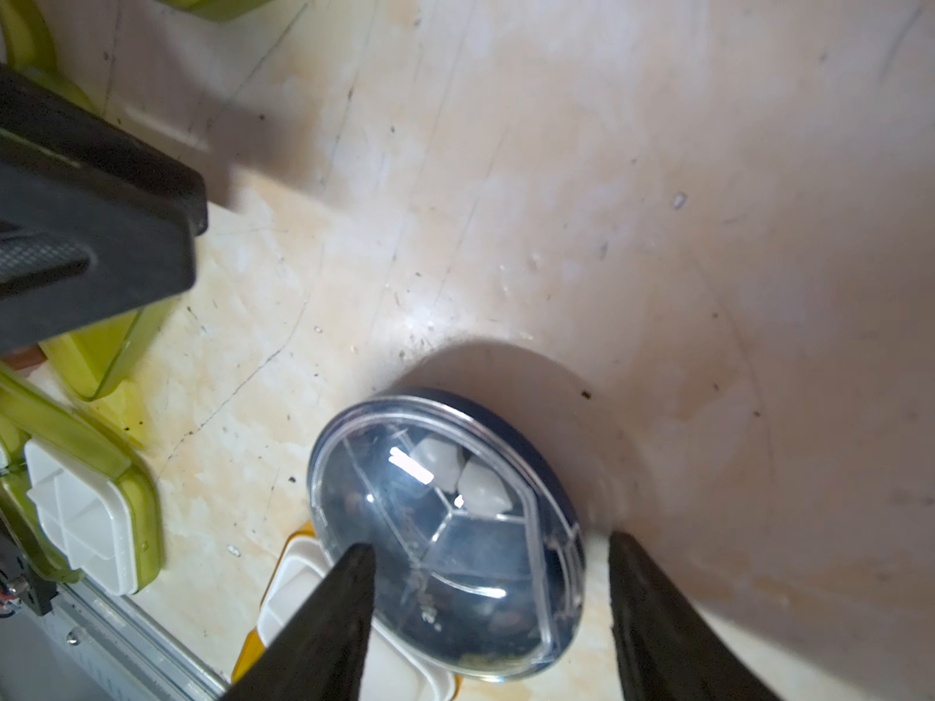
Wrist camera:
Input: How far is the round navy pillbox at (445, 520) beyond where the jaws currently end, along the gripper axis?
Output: 8mm
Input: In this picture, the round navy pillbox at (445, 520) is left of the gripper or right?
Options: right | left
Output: left
